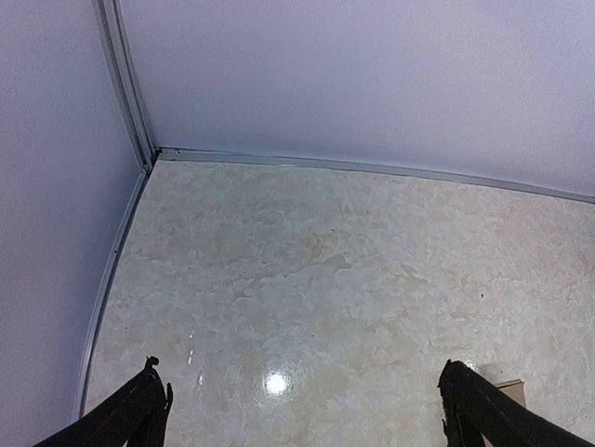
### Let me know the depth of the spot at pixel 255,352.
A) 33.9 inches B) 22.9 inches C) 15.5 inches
C)

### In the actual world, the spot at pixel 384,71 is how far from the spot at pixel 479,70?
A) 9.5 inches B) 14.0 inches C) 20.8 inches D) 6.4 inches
D)

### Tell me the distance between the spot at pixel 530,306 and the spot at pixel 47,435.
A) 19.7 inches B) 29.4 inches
B)

